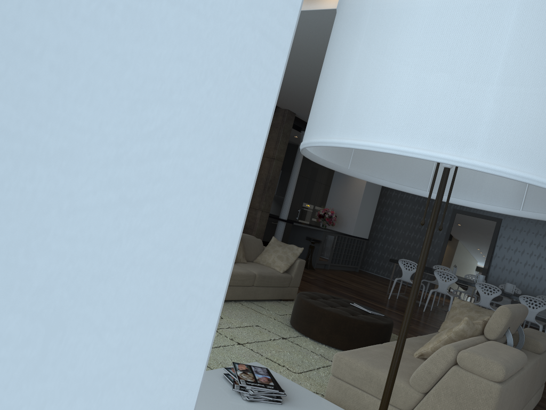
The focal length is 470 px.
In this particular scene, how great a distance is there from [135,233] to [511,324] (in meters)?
3.70

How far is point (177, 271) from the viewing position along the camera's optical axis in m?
0.25

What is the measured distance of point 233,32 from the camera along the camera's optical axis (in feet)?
0.81

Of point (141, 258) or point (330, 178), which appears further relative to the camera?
point (330, 178)

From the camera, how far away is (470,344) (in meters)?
2.97

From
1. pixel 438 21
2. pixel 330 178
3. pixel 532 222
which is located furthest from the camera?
pixel 330 178

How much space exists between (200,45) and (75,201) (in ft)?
0.31

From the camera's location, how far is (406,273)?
8.97 meters

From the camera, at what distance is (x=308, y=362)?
3.93 metres

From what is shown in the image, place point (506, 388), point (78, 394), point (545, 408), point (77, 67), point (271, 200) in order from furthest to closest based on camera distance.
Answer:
point (271, 200)
point (545, 408)
point (506, 388)
point (78, 394)
point (77, 67)

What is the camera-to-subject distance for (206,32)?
231 mm

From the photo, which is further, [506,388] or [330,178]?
[330,178]

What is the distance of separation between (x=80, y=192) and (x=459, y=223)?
42.7 ft

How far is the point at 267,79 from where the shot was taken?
0.89 ft

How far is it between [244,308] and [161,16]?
5.12 metres

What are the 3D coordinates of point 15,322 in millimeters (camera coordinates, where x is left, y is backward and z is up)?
(102, -188, -47)

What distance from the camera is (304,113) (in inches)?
352

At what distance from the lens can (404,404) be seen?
2824 millimetres

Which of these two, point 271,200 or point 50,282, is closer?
point 50,282

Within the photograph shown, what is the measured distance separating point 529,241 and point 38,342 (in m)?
12.7

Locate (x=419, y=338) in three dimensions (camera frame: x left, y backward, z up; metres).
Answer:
(-1.32, -4.25, -1.20)

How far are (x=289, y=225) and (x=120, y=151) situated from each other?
13538 mm

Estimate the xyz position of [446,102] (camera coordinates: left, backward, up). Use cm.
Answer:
(-29, -80, 17)
